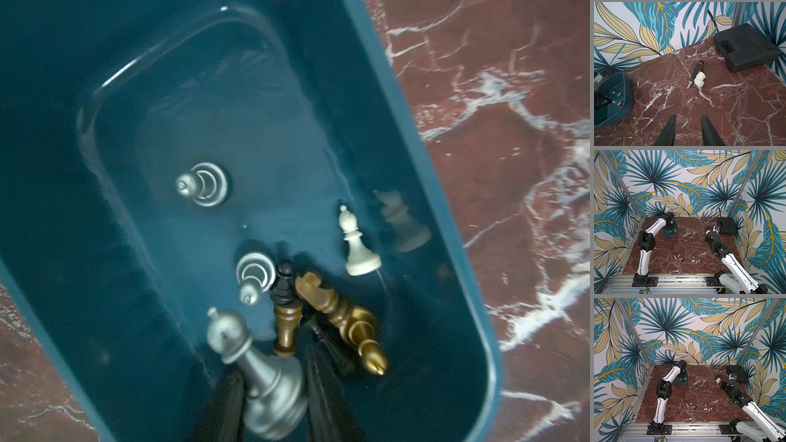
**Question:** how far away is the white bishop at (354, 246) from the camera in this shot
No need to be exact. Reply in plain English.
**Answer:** The camera is separated from the white bishop at (354, 246) by 6 inches.

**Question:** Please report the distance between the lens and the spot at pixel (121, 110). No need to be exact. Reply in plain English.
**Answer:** The spot at pixel (121, 110) has a depth from the camera of 5 inches.

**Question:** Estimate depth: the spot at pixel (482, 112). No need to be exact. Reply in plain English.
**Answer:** Seen from the camera, the spot at pixel (482, 112) lies at a depth of 6 inches.

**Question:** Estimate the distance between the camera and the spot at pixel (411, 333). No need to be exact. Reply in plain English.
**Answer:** In camera coordinates, the spot at pixel (411, 333) has a depth of 6 inches.

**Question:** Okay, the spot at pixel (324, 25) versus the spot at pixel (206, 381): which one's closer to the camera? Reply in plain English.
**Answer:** Of the spot at pixel (324, 25) and the spot at pixel (206, 381), the camera is closer to the spot at pixel (324, 25).

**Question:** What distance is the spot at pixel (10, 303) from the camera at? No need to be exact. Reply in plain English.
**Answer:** Measured from the camera, the spot at pixel (10, 303) is 6 inches away.

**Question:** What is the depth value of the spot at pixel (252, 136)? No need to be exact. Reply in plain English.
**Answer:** Along the camera's viewing axis, the spot at pixel (252, 136) is 6 inches out.

